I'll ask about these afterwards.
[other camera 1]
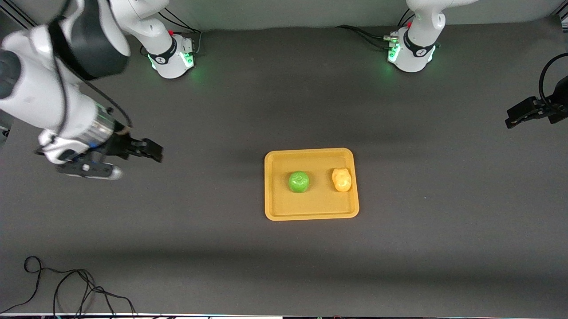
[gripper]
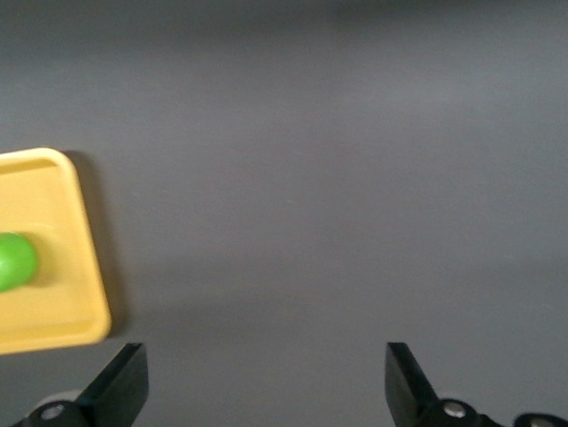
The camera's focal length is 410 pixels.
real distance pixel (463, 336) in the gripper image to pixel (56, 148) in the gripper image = 603 mm
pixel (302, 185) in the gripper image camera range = 526 mm
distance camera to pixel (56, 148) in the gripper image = 535 mm
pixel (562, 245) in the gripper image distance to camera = 522 mm
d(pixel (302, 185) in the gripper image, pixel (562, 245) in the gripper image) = 347 mm
